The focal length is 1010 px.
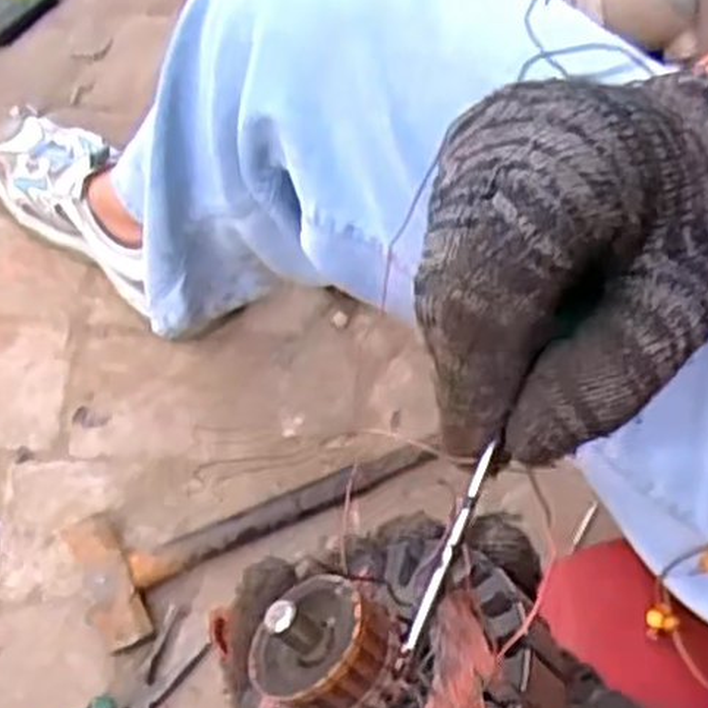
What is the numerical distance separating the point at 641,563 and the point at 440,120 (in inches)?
10.32

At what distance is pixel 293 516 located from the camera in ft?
2.54

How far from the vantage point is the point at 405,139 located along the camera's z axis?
0.43 metres

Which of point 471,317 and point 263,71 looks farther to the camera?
point 263,71

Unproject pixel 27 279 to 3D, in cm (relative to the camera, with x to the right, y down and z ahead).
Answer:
(-28.1, -6.4, 87.4)

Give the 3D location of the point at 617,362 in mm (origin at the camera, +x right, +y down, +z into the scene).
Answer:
(63, 2, 244)

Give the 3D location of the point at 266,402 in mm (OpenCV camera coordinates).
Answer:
(-73, 40, 839)

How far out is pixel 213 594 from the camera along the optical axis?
746 millimetres

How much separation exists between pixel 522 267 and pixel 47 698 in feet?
2.03

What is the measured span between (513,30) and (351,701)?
315mm

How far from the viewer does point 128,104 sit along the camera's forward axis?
38.49 inches

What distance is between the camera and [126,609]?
722 millimetres

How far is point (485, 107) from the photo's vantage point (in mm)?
265

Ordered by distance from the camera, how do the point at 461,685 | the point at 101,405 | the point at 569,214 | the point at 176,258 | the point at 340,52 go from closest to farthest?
the point at 461,685 < the point at 569,214 < the point at 340,52 < the point at 176,258 < the point at 101,405

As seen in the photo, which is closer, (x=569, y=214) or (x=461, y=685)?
(x=461, y=685)

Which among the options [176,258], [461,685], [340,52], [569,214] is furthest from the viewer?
[176,258]

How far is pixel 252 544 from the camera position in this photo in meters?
0.76

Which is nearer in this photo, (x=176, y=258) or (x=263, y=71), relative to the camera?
(x=263, y=71)

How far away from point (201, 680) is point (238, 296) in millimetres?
288

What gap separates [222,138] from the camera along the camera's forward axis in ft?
1.70

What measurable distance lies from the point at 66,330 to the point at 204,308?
0.500ft

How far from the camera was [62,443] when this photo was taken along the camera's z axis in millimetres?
826

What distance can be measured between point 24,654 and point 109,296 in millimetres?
310
